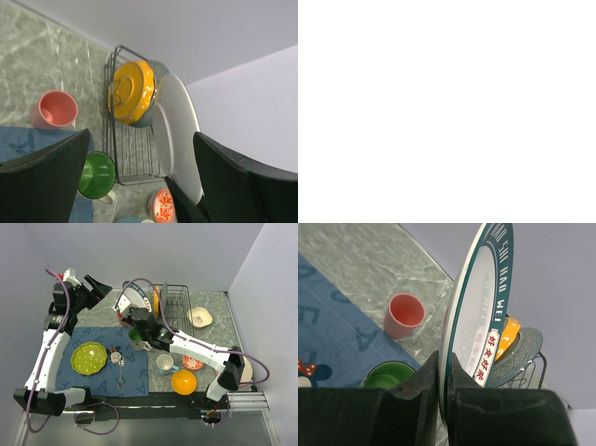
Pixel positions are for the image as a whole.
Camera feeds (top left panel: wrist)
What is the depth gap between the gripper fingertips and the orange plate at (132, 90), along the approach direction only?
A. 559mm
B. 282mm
B. 282mm
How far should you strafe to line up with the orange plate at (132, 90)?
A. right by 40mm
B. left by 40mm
B. left by 40mm
